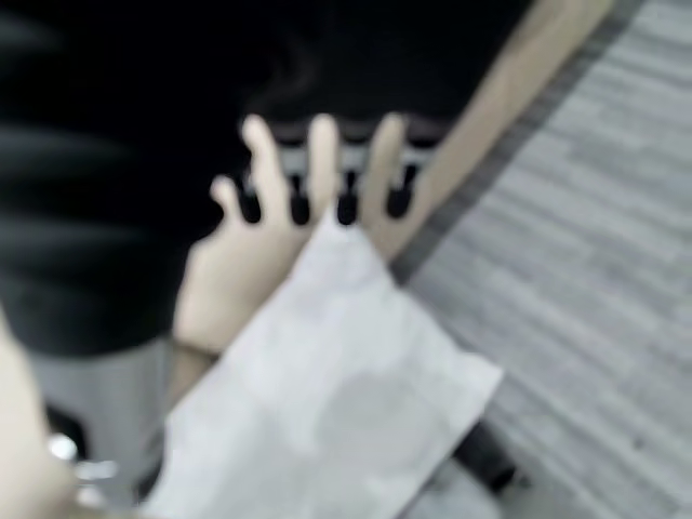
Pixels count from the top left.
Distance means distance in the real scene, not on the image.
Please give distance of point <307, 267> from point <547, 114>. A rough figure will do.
about 65 centimeters
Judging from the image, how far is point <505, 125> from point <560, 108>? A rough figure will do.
about 11 centimeters
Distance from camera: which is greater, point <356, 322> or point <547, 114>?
point <547, 114>
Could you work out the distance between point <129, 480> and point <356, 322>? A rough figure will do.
about 30 centimeters
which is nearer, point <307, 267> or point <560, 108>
point <307, 267>
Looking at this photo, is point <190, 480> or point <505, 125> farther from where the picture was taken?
point <505, 125>
